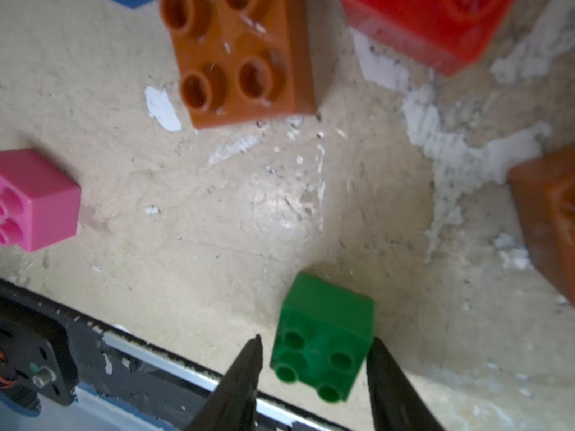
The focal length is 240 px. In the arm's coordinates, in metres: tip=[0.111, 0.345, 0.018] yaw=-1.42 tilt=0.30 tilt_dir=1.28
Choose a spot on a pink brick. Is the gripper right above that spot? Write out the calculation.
Pink brick: at (28, 202)
Spot straight below the gripper: (313, 353)
Offset right in the image ~ -0.121 m
Offset up in the image ~ 0.051 m
Image right, in the arm's axes = (cos(yaw), sin(yaw)) = (cos(-1.42), sin(-1.42)) = (0.150, -0.989)
Image up, in the arm's axes = (-sin(yaw), cos(yaw)) = (0.989, 0.150)
Move = offset right * image right + offset up * image up = -0.121 * (0.150, -0.989) + 0.051 * (0.989, 0.150) = (0.032, 0.127) m
Target = tip + move = (0.111, 0.345) + (0.032, 0.127) = (0.143, 0.472) m
Distance to move = sqrt(0.032**2 + 0.127**2) = 0.131 m
Lined up (within 0.02 m)? 0.131 >= 0.02, so no
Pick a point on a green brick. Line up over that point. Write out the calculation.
Green brick: at (323, 336)
Spot straight below the gripper: (313, 353)
Offset right in the image ~ 0.006 m
Offset up in the image ~ 0.016 m
Image right, in the arm's axes = (cos(yaw), sin(yaw)) = (cos(-1.42), sin(-1.42)) = (0.150, -0.989)
Image up, in the arm's axes = (-sin(yaw), cos(yaw)) = (0.989, 0.150)
Move = offset right * image right + offset up * image up = 0.006 * (0.150, -0.989) + 0.016 * (0.989, 0.150) = (0.017, -0.004) m
Target = tip + move = (0.111, 0.345) + (0.017, -0.004) = (0.128, 0.341) m
Distance to move = sqrt(0.017**2 + (-0.004)**2) = 0.017 m
Lined up already (within 0.02 m)? 0.017 < 0.02, so yes
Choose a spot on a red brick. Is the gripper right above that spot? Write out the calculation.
Red brick: at (427, 29)
Spot straight below the gripper: (313, 353)
Offset right in the image ~ 0.027 m
Offset up in the image ~ 0.096 m
Image right, in the arm's axes = (cos(yaw), sin(yaw)) = (cos(-1.42), sin(-1.42)) = (0.150, -0.989)
Image up, in the arm's axes = (-sin(yaw), cos(yaw)) = (0.989, 0.150)
Move = offset right * image right + offset up * image up = 0.027 * (0.150, -0.989) + 0.096 * (0.989, 0.150) = (0.099, -0.012) m
Target = tip + move = (0.111, 0.345) + (0.099, -0.012) = (0.210, 0.333) m
Distance to move = sqrt(0.099**2 + (-0.012)**2) = 0.100 m
Lined up (within 0.02 m)? 0.100 >= 0.02, so no
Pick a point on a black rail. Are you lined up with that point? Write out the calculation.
Black rail: at (118, 354)
Spot straight below the gripper: (313, 353)
Offset right in the image ~ -0.135 m
Offset up in the image ~ -0.053 m
Image right, in the arm's axes = (cos(yaw), sin(yaw)) = (cos(-1.42), sin(-1.42)) = (0.150, -0.989)
Image up, in the arm's axes = (-sin(yaw), cos(yaw)) = (0.989, 0.150)
Move = offset right * image right + offset up * image up = -0.135 * (0.150, -0.989) + (-0.053) * (0.989, 0.150) = (-0.073, 0.126) m
Target = tip + move = (0.111, 0.345) + (-0.073, 0.126) = (0.038, 0.471) m
Distance to move = sqrt((-0.073)**2 + 0.126**2) = 0.146 m
Lined up (within 0.02 m)? 0.146 >= 0.02, so no
